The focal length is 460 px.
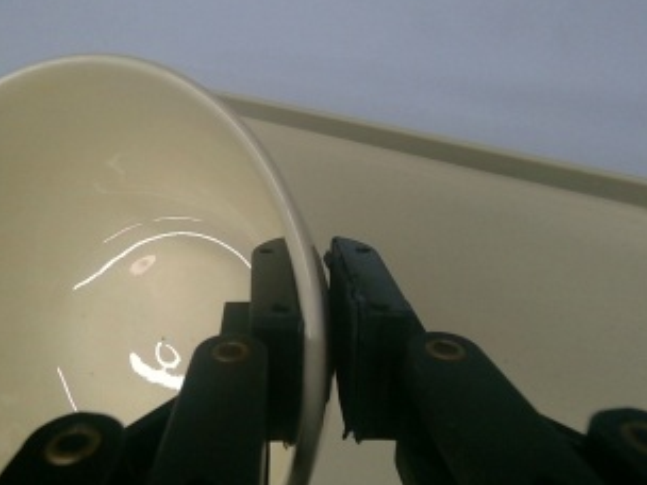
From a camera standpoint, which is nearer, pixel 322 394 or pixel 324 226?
pixel 322 394

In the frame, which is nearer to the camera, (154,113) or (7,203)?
(154,113)

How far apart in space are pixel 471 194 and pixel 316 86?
110mm

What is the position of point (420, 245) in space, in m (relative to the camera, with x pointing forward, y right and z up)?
(0.235, 0.047, -0.002)

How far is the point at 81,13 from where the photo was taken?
1.136 feet

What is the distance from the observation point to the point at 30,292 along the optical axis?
0.523 ft

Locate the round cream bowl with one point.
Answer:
(56,300)

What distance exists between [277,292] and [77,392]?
0.412 ft

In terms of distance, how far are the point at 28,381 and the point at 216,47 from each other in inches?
9.21

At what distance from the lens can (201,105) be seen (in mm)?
100

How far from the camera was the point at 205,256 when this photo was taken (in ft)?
0.52

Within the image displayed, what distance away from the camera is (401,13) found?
268 mm

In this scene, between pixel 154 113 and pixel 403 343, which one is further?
pixel 154 113

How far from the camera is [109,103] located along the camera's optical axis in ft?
0.41

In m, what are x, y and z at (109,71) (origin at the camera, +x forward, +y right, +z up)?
(0.109, -0.053, 0.042)

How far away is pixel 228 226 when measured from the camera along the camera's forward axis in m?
0.15

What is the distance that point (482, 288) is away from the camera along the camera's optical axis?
8.80 inches

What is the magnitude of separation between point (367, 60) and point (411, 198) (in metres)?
0.09
